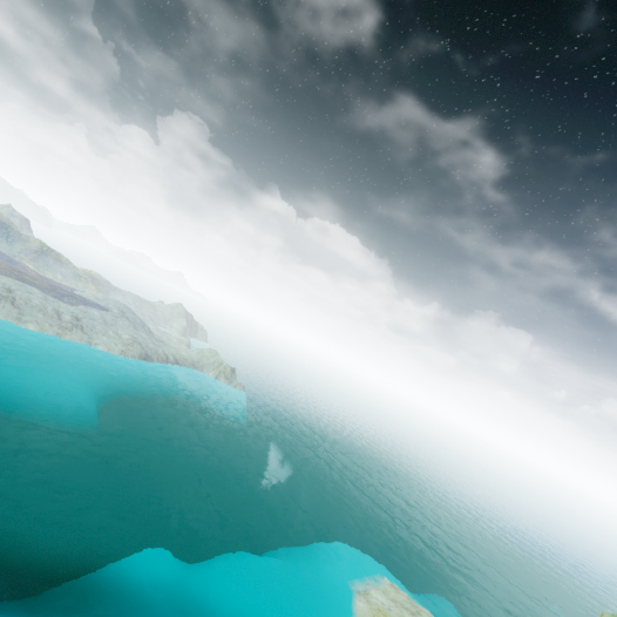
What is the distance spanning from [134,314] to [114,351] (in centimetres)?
1433

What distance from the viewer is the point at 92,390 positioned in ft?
123

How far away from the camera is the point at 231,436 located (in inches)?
2200

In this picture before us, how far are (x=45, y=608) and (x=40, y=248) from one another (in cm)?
6617

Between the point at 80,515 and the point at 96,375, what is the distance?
49.2ft

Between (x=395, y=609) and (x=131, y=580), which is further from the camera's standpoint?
(x=395, y=609)

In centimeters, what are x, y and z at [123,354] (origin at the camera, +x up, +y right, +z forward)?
(-607, -2377, 4651)

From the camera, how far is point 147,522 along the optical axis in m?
33.3

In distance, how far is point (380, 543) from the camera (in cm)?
5482

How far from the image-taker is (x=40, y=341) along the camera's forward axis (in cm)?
3847

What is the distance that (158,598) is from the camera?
15928 millimetres

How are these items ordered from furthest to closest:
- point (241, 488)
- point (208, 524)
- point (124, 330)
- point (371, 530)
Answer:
point (371, 530)
point (124, 330)
point (241, 488)
point (208, 524)

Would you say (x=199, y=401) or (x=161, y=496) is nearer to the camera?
(x=161, y=496)

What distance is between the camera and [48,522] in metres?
28.1

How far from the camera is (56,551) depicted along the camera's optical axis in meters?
26.2

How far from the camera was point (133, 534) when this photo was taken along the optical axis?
31.1 metres

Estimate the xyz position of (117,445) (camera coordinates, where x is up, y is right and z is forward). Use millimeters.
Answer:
(-16273, -22620, 42332)

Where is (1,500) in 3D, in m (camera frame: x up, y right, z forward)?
(-15.06, -24.03, 27.23)

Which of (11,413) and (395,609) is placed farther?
(11,413)

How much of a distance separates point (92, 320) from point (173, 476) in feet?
74.4

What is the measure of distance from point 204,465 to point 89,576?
34.1 m

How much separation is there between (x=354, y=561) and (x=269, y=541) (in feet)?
58.9

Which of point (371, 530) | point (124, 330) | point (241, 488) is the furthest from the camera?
point (371, 530)
